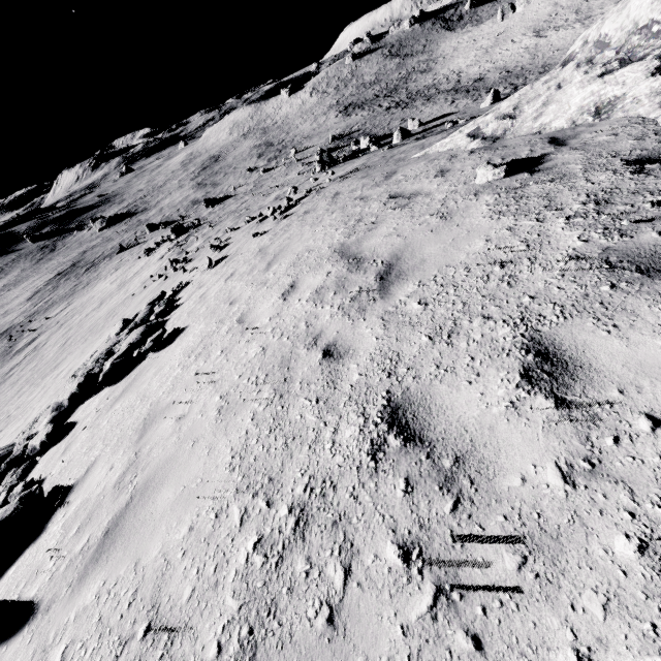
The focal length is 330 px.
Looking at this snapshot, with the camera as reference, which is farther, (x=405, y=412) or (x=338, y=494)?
(x=405, y=412)

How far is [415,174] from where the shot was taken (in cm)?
776

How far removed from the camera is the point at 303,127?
238 ft

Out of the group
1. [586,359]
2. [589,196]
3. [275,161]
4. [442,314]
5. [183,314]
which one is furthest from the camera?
[275,161]

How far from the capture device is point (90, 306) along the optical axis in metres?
27.6

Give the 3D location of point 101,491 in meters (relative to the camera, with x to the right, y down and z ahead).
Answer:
(-2.83, 1.98, 4.08)

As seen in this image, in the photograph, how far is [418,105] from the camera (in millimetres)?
47875

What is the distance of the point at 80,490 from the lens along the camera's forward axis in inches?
176

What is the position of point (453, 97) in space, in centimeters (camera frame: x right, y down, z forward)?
(1634, -3083, 4375)

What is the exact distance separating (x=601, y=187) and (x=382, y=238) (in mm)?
2770

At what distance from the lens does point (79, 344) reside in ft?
63.0

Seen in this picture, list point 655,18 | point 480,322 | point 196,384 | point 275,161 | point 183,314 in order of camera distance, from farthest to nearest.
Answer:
point 275,161, point 183,314, point 655,18, point 196,384, point 480,322

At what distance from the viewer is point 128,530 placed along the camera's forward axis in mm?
3146

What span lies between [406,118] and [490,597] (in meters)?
53.2

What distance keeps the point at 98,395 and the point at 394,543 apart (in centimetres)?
857

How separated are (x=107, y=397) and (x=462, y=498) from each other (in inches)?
308

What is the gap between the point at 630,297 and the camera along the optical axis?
2.34 m

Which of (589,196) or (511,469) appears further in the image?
(589,196)

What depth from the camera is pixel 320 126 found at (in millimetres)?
66562

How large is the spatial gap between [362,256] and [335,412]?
3.04 metres

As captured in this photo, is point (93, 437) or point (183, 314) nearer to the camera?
point (93, 437)

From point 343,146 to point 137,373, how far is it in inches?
1823

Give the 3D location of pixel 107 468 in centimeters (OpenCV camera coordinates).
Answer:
(-301, 187, 448)
